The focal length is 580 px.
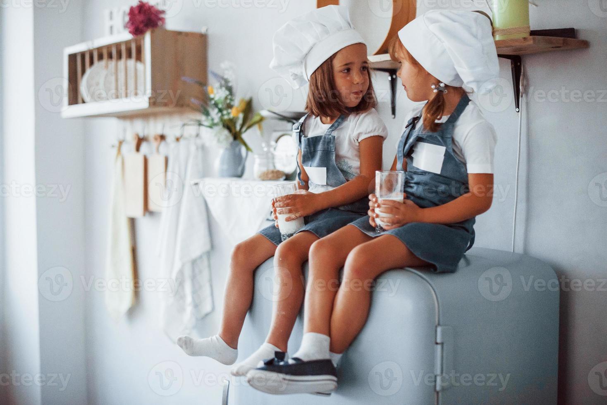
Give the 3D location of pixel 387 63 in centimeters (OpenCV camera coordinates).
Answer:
(21, -34, 142)

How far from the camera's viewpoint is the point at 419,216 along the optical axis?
1086 mm

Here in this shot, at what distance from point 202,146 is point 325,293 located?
126 centimetres

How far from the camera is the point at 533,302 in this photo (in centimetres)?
113

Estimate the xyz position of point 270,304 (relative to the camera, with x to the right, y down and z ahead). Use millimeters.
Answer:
(-68, 210, 1200)

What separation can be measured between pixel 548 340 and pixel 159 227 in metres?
1.66

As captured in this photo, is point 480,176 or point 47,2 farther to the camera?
point 47,2

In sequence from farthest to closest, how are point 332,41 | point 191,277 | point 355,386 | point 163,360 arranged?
point 163,360 > point 191,277 > point 332,41 > point 355,386

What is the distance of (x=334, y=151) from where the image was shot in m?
1.32

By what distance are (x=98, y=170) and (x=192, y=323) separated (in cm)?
106

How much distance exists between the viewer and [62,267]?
8.93ft

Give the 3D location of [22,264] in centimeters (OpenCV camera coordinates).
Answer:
(-129, 28, 268)

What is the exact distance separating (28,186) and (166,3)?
1047 millimetres

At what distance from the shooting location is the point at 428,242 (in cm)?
103

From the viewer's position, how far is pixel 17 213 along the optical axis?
2699mm

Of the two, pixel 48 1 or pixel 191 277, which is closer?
pixel 191 277

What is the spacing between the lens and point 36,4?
2.54 m

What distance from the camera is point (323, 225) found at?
47.1 inches

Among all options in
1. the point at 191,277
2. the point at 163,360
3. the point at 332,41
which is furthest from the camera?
the point at 163,360

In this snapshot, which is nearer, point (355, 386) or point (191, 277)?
point (355, 386)

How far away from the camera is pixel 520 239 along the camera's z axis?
52.5 inches

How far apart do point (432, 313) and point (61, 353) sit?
2298 mm

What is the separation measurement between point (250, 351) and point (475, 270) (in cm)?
51
